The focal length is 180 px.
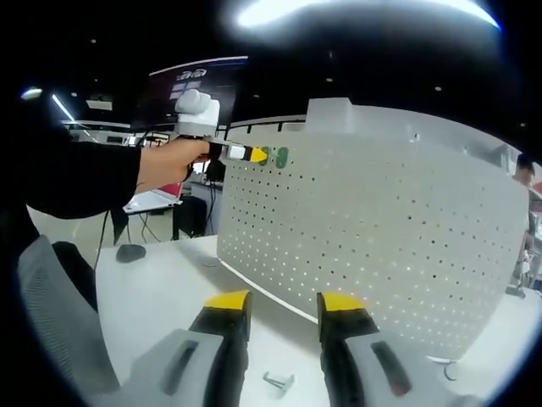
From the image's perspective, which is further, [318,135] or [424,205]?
[318,135]

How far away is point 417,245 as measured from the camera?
214mm

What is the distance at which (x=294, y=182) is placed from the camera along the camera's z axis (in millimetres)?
344

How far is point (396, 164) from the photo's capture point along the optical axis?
0.232 meters

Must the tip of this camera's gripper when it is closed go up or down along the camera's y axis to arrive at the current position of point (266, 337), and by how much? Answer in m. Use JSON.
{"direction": "down", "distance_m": 0.178}

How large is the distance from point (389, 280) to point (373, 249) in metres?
0.062

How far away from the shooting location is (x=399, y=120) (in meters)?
2.042

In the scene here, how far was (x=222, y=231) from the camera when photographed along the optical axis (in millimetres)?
489

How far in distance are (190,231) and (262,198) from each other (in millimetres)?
2548

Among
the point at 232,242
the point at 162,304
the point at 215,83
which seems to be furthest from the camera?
the point at 215,83

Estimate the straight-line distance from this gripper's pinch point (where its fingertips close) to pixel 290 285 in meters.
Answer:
0.252

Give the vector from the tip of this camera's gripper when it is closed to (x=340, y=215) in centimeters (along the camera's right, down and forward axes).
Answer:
(8.8, -4.2, 16.4)

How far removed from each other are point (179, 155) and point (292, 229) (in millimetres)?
244

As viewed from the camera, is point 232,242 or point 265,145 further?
point 232,242

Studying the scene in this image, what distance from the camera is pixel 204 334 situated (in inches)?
2.48

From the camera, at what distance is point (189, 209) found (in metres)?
2.477

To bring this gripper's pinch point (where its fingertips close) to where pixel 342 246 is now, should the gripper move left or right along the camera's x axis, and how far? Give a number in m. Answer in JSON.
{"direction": "right", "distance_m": 0.092}

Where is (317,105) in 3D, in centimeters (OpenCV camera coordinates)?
(63.6, -187.0, 284.2)

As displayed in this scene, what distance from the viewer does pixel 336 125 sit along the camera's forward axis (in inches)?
104.84

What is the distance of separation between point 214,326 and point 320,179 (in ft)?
0.928

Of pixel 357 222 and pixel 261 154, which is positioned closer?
pixel 357 222

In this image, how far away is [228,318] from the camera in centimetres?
8.0

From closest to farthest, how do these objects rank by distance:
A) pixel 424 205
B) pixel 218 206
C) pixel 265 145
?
pixel 424 205, pixel 265 145, pixel 218 206

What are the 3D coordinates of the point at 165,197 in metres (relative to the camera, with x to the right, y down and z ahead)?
(-0.522, -0.049, 0.678)

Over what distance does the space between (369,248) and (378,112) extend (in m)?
2.875

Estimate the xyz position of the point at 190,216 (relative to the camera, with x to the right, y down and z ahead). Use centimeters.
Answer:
(-141.2, 13.0, 248.6)

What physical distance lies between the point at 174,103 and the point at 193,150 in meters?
0.603
